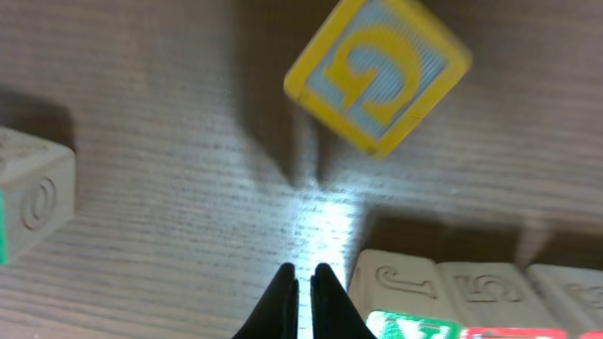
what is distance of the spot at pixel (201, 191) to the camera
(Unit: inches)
4.7 inches.
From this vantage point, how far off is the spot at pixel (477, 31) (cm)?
9.2 centimetres.
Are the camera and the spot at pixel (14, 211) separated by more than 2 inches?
Yes.
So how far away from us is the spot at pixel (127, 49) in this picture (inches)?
4.0 inches.
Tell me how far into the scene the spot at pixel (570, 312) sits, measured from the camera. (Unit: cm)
9.9 centimetres.
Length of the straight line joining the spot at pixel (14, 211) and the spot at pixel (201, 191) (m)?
0.056 metres.
